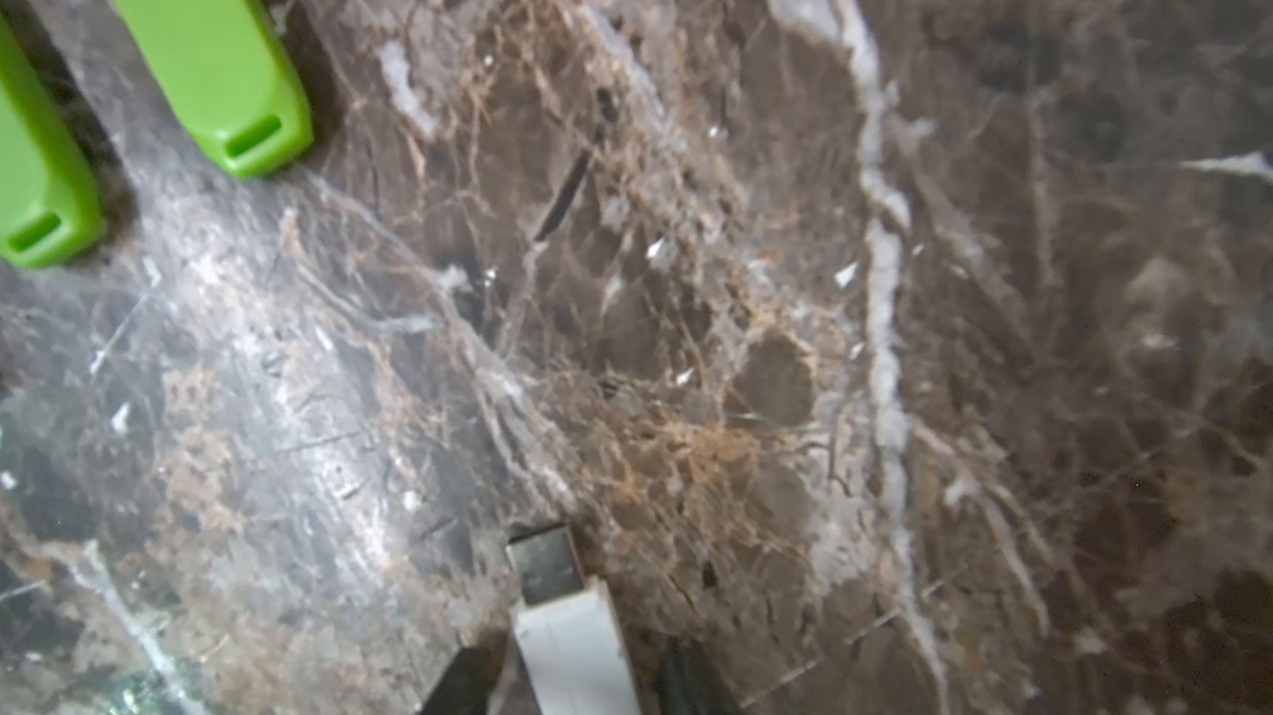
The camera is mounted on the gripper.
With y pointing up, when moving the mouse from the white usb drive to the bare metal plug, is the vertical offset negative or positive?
positive
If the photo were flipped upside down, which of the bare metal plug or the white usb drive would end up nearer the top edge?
the white usb drive
